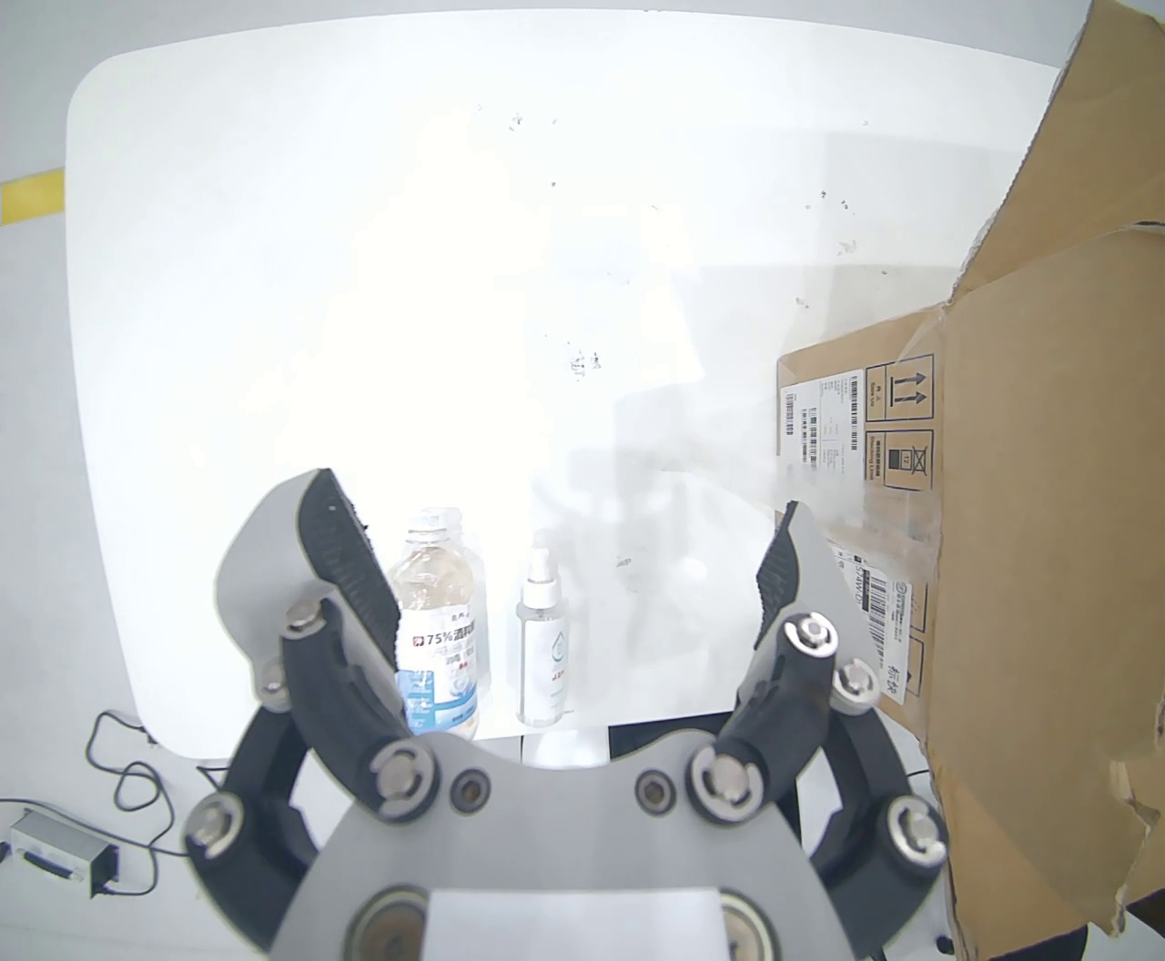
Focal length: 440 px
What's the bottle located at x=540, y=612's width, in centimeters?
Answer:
around 3.7 centimetres
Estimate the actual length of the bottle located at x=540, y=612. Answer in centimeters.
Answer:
around 14.2 centimetres
